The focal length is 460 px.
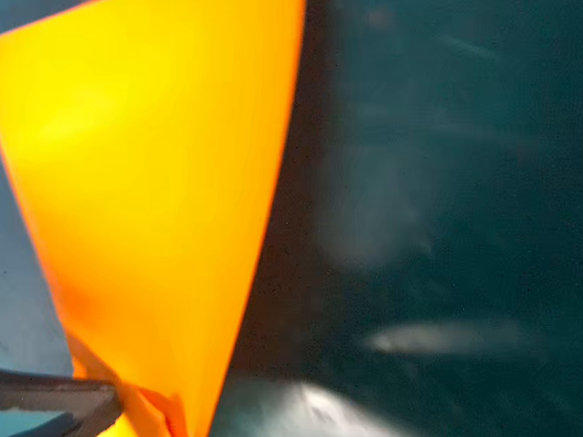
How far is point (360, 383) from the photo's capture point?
0.338 feet

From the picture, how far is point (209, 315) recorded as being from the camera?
0.110 meters

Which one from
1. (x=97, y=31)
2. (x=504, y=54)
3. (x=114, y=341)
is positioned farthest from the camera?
(x=114, y=341)

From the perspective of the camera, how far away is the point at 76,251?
12.5cm

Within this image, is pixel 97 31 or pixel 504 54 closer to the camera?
pixel 504 54

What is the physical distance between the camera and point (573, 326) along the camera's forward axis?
85 millimetres

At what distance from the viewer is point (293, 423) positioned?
113 millimetres

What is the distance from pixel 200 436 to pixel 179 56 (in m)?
0.087

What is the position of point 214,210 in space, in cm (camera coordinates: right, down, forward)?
(-1.8, -0.2, 10.3)

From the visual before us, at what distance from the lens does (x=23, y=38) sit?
11.6cm

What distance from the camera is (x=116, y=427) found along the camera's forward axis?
0.138 m

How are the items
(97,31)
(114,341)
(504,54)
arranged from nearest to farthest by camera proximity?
(504,54), (97,31), (114,341)

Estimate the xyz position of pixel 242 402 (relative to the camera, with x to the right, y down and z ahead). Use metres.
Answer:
(-0.013, 0.045, 0.118)

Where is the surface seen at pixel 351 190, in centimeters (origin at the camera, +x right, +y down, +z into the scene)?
(1.0, -0.5, 9.4)

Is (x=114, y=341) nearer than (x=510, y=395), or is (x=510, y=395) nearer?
(x=510, y=395)

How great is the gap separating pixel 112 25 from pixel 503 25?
74 millimetres

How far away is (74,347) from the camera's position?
5.41 inches

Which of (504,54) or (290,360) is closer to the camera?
(504,54)

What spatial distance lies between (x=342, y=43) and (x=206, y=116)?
2.9 centimetres

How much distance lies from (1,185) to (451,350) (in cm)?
14.7

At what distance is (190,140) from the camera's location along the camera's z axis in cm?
9.9

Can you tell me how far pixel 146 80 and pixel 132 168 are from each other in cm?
2.0
